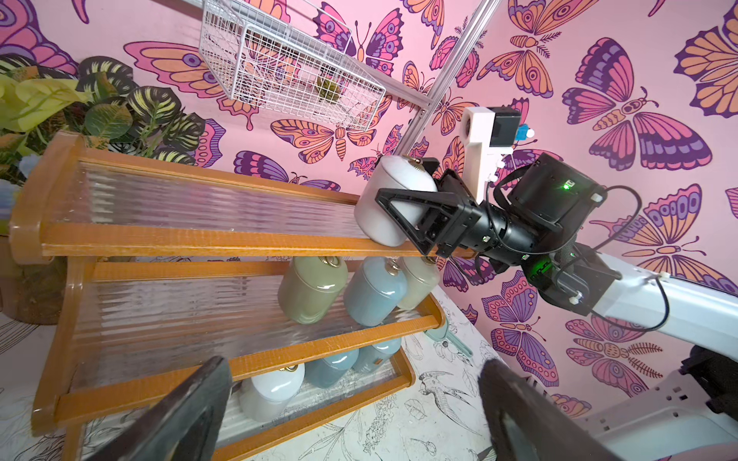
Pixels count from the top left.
As seen from the camera, a string stretched from the bottom tier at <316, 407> to the gripper would run in which direction, right or left? Answer: right
If grasping right here misses the green canister at <316, 277>, should the retry be further to the right or left in the camera view? Answer: left
